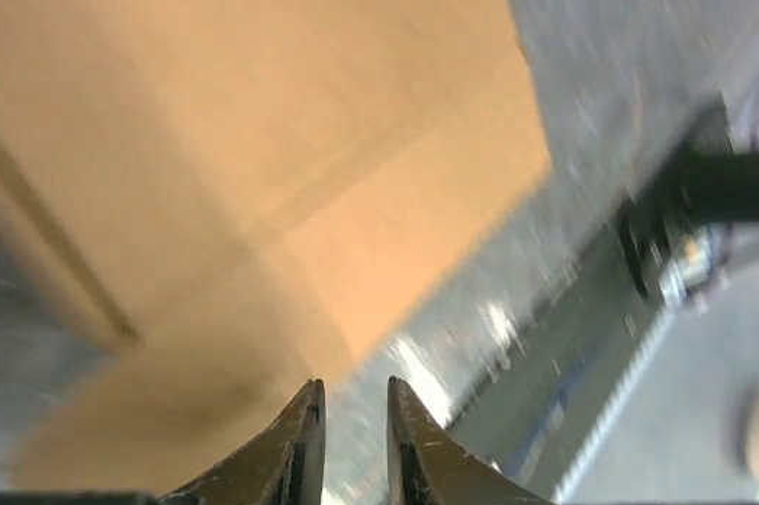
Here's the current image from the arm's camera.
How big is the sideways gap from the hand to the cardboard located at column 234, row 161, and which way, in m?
0.028 m to the left
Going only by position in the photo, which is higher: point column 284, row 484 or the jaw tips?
The jaw tips
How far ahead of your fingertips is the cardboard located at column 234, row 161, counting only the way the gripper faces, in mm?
About 36 mm
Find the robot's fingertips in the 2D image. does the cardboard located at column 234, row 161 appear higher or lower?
Higher
